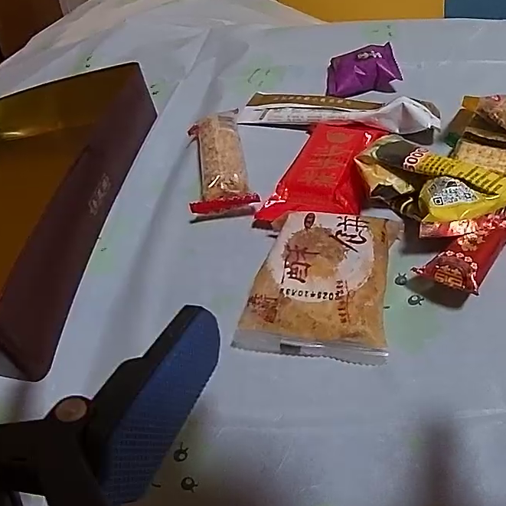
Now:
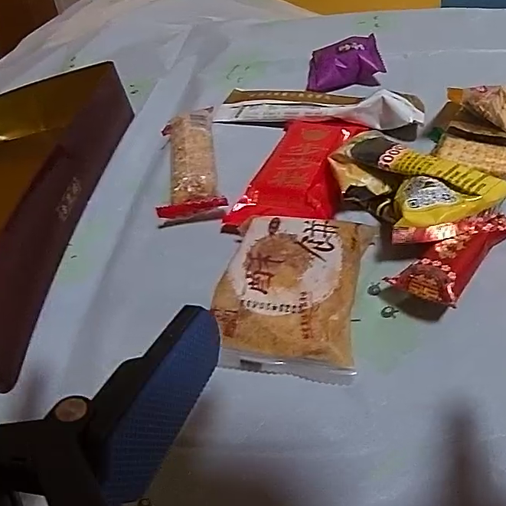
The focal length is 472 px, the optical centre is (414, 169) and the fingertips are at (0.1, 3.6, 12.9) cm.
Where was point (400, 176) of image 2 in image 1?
[423, 176]
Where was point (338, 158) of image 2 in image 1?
[364, 160]
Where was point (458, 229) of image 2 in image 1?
[477, 225]
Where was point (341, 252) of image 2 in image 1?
[372, 244]
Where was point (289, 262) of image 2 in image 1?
[325, 254]
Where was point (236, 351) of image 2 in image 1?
[276, 336]
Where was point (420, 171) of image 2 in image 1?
[443, 172]
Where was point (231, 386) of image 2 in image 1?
[270, 369]
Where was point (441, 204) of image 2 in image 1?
[463, 202]
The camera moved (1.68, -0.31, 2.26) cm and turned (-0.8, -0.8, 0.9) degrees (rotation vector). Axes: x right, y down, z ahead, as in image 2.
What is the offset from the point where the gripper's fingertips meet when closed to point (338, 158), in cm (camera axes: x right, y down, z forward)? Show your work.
Same point in image 1: (364, 160)
Lens distortion: small
Corrected for the turn = (364, 160) rotated by (0.8, 0.8, -0.9) degrees = (370, 154)
Shift in x = 370 - 338 = 32 px
Pixels from centre = 370 - 414 = -44 px
Depth = (focal length * move right - pixels from centre * move ahead) / shift = (472 * 1.68 - (-44) * 2.26) / 32 = (792.96 - (-99.44)) / 32 = 892.4 / 32 = 27.9 cm
Right of the camera = (x - centre x) * depth / focal length = (338 - 414) * 27.9 / 472 = -4.5 cm
Down from the camera = (y - centre y) * depth / focal length = (158 - 169) * 27.9 / 472 = -0.7 cm
From the fingertips = (right, down, depth) - fingertips = (-4.5, -0.7, 27.9) - (0.1, 3.6, 12.9) = (-4.6, -4.3, 15.0) cm
Between the fingers? no
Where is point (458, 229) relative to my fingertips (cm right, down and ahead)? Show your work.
Same point in image 1: (477, 225)
Lens distortion: small
Corrected for the turn = (477, 225) rotated by (0.8, 0.8, -0.9) degrees = (484, 217)
Shift in x = 484 - 458 = 26 px
Pixels from centre = 484 - 414 = 70 px
Depth = (focal length * move right - pixels from centre * move ahead) / shift = (472 * 1.68 - 70 * 2.26) / 26 = (792.96 - 158.2) / 26 = 634.76 / 26 = 24.4 cm
Right of the camera = (x - centre x) * depth / focal length = (458 - 414) * 24.4 / 472 = 2.3 cm
Down from the camera = (y - centre y) * depth / focal length = (229 - 169) * 24.4 / 472 = 3.1 cm
From the fingertips = (right, down, depth) - fingertips = (2.3, 3.1, 24.4) - (0.1, 3.6, 12.9) = (2.2, -0.5, 11.5) cm
Between the fingers? no
